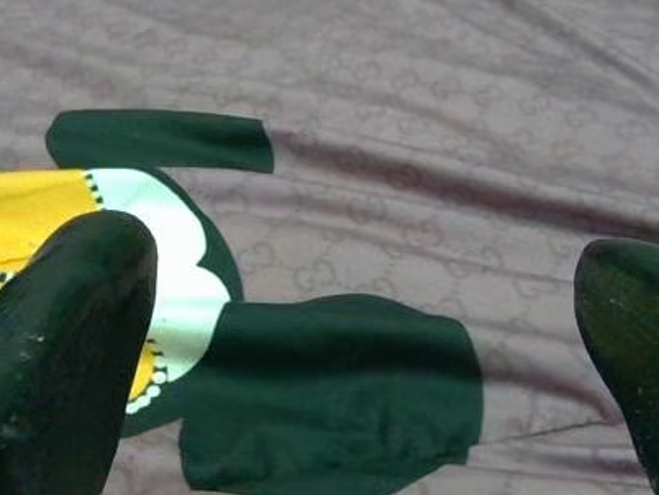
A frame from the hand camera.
[request] Need depth of the point at (328, 135) from the camera. Tell me briefly.
[reply] Maybe 32.6 cm.
[request] What depth would a depth sensor at the camera report for the point at (399, 112)? Tell me briefly.
[reply] Approximately 34.7 cm.
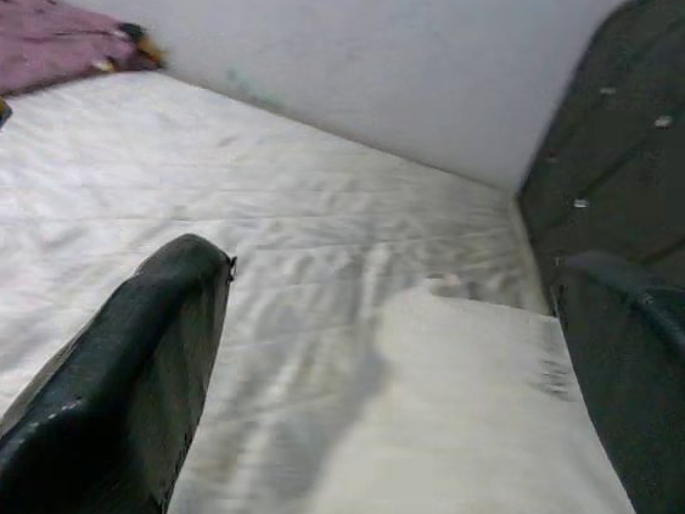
[request] Need depth of the point at (447, 457) from the camera. Tell me briefly.
[reply] Maybe 34.5 cm.
[request] What depth would a depth sensor at the camera report for the point at (265, 334)? Tell me briefly.
[reply] Approximately 61.9 cm.
